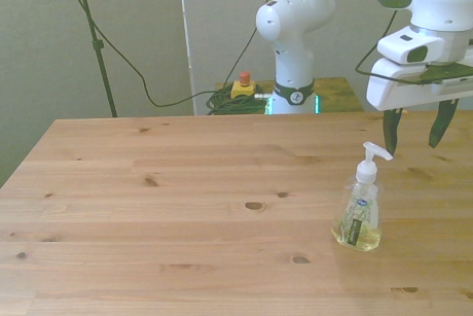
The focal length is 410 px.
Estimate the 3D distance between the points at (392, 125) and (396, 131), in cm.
1.5
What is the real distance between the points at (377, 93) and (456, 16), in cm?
14.5
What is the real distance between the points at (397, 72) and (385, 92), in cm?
3.4
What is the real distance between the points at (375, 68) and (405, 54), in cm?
5.4
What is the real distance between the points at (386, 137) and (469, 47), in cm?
18.8
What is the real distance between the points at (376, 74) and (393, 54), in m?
0.042
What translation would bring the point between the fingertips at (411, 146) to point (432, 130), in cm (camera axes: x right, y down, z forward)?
3.7, -2.9, 0.1
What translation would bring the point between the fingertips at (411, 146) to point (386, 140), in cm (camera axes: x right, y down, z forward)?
-5.1, -1.1, -1.3
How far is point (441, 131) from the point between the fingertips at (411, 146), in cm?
5.5
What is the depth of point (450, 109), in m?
0.685
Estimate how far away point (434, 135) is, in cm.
71.5
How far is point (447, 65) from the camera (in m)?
0.611
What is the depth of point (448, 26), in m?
0.569
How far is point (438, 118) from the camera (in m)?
0.700
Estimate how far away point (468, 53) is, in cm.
63.1
